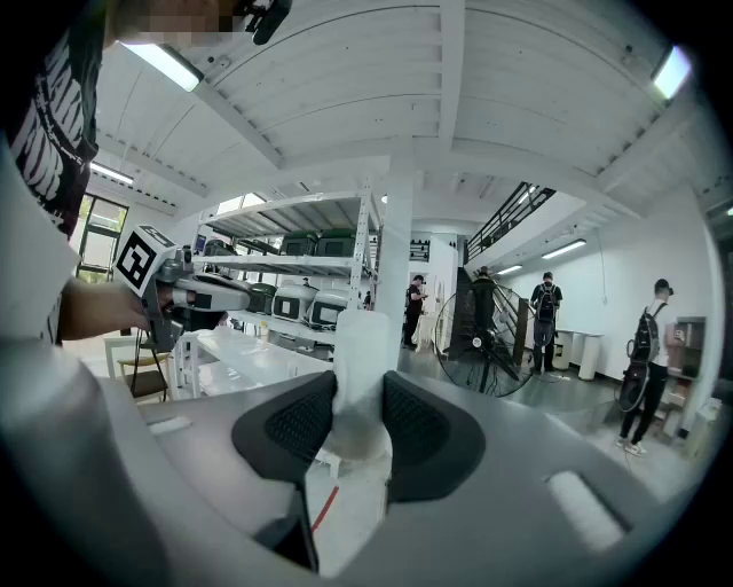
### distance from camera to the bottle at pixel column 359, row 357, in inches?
3.7 inches

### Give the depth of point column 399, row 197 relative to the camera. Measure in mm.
1349 millimeters

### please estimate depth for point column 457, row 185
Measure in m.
5.065 meters

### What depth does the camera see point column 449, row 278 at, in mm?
3097 millimeters

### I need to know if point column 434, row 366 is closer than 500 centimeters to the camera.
yes

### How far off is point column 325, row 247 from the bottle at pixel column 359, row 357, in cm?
108.3 centimeters

